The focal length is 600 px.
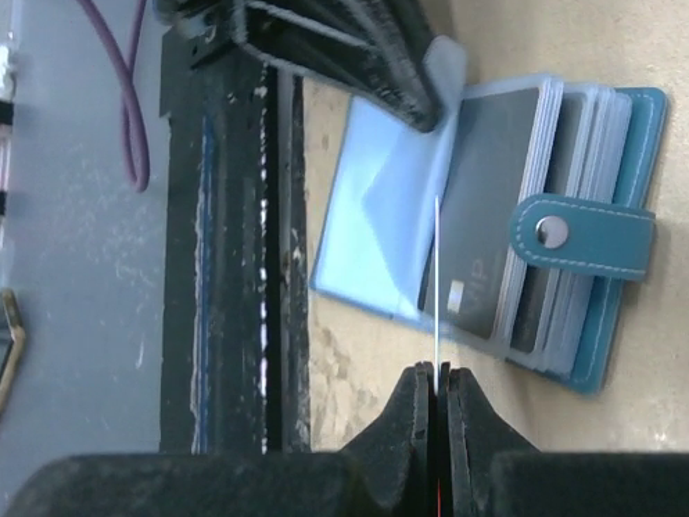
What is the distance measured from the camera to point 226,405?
14.36 inches

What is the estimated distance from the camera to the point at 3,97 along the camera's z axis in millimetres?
786

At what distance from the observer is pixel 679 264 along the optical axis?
175mm

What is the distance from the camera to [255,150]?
37.2 cm

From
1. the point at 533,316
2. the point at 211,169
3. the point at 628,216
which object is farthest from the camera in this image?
the point at 211,169

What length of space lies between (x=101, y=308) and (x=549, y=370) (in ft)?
1.33

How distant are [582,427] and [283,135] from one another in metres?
0.24

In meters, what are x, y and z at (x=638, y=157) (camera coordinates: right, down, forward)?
(0.096, -0.033, 0.184)

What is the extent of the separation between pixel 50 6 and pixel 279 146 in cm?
51.1

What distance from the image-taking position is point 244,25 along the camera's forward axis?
23.1cm

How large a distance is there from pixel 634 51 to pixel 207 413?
12.04 inches

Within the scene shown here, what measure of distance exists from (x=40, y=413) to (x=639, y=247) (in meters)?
0.56

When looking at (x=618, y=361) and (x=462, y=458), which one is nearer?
(x=462, y=458)

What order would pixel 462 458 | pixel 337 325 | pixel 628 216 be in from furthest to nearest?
1. pixel 337 325
2. pixel 628 216
3. pixel 462 458

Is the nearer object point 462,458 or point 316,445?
point 462,458

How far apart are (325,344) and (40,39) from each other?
61.7 centimetres

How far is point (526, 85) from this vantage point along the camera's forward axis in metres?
0.20

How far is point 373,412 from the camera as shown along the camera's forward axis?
27.7cm

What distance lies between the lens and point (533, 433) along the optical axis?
211 mm

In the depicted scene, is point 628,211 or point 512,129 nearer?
point 628,211

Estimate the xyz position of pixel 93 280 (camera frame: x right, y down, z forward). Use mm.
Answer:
(-200, 18, 530)

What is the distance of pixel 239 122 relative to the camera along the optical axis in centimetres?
38.9

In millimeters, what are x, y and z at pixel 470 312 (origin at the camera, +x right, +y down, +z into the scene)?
(46, 19, 213)
